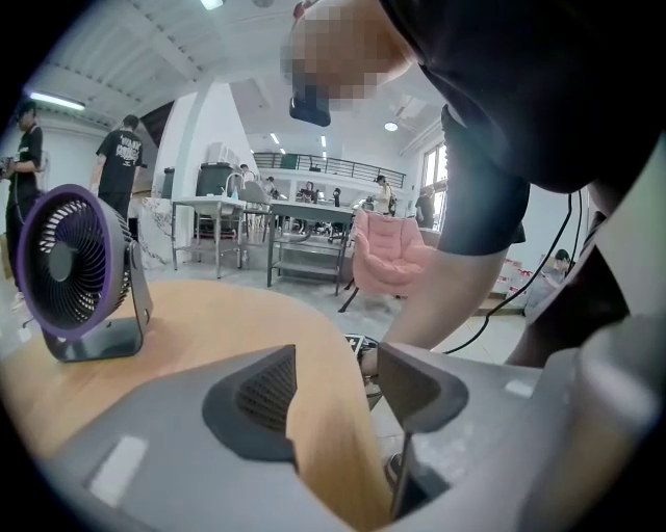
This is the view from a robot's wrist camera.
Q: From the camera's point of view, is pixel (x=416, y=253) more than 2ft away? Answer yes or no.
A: Yes
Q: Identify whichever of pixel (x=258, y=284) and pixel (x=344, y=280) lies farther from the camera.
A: Pixel (x=344, y=280) is deeper.
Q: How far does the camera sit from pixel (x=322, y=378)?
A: 0.5ft from the camera.
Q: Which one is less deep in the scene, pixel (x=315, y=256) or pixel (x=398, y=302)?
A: Going with pixel (x=398, y=302).
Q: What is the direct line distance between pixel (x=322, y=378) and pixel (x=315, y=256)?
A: Best guess: 5.0ft.
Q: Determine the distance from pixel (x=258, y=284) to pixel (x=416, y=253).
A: Close to 4.3ft.
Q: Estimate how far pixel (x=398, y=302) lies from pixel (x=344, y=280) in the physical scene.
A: About 1.9ft, straight-line.
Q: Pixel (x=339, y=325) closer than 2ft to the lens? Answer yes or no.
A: No
